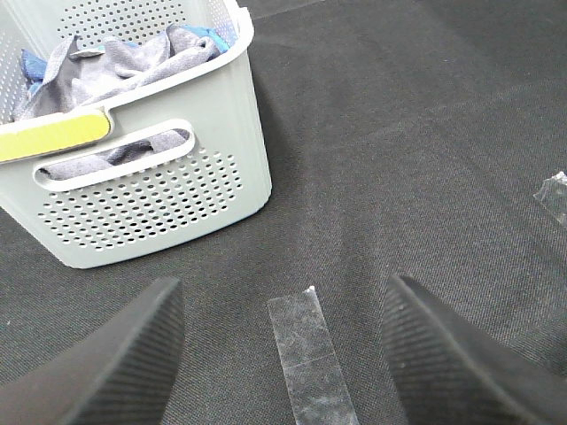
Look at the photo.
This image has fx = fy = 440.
right shift needed to reach the basket at (151, 212)? Yes or no?
No.
How far are the tips of the gripper jaws from the yellow strip at (52, 138)? Answer in a sentence.
The Euclidean distance from the gripper fingertips to the yellow strip at (52, 138) is 0.246 m.
After a 0.6 m push forward along its pointing axis, is the end effector still shy of the basket at (151, 212)? Yes or no?
No.
